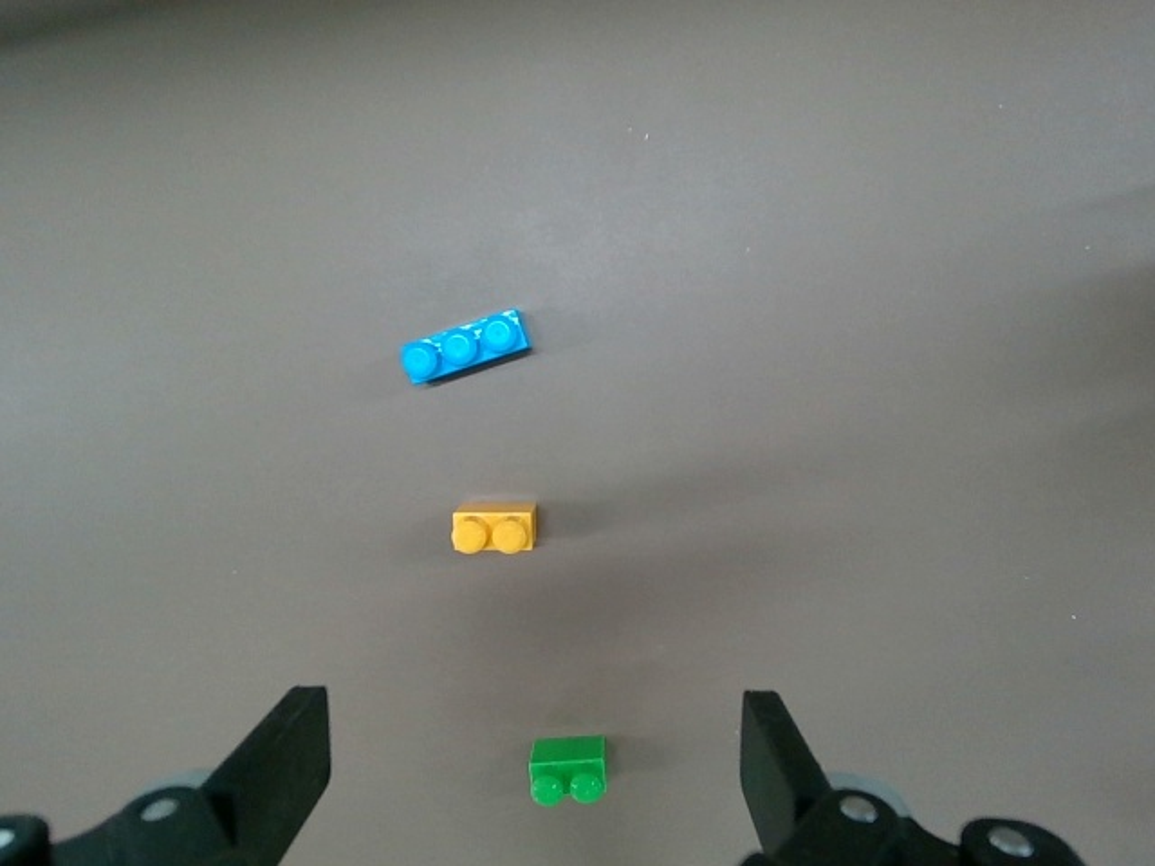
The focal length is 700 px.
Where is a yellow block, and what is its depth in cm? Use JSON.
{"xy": [502, 527], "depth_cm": 54.4}
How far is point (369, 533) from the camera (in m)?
0.59
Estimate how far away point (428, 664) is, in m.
0.61
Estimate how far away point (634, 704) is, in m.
0.61
